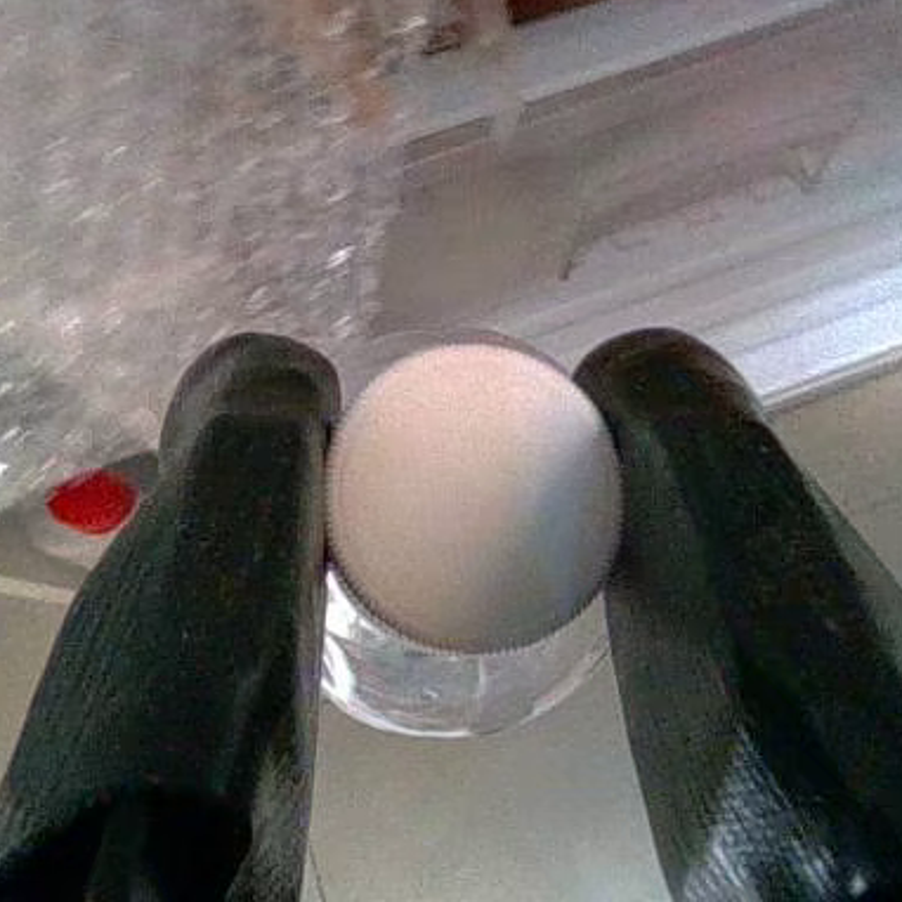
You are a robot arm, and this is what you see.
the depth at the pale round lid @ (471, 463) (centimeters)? 8.5 cm
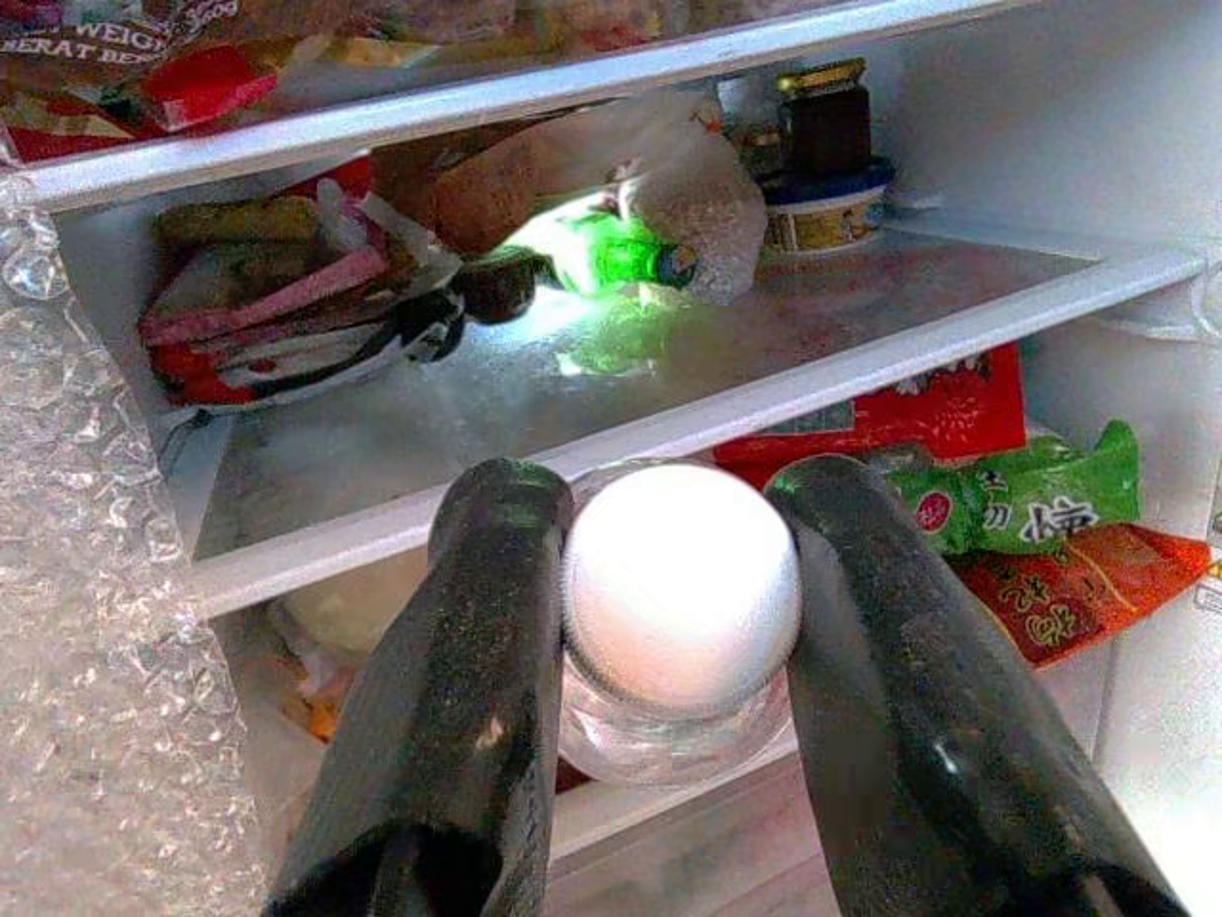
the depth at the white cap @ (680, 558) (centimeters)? 8.1 cm
